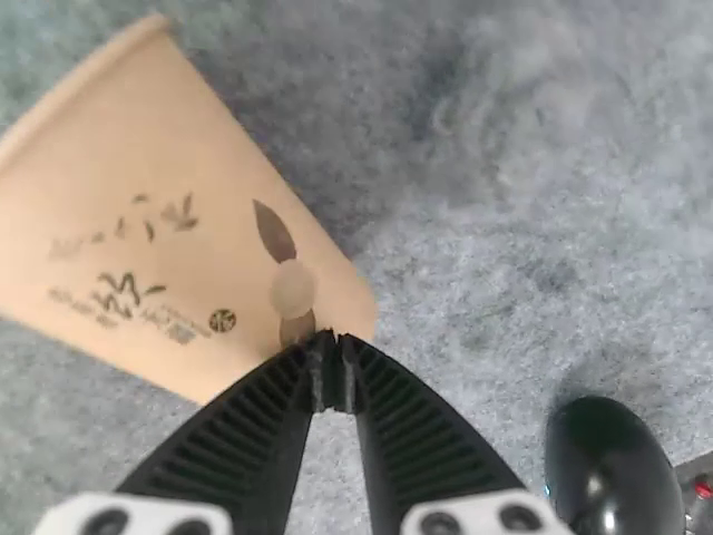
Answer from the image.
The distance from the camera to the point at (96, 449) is 7.3 inches.
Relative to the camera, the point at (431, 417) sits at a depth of 3.9 inches.
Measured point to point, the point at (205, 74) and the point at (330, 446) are 5.2 inches apart.
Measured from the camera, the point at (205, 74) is 5.5 inches away.
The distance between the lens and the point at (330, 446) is 7.4 inches.
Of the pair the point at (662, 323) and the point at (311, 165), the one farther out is the point at (662, 323).
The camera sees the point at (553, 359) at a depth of 7.0 inches.
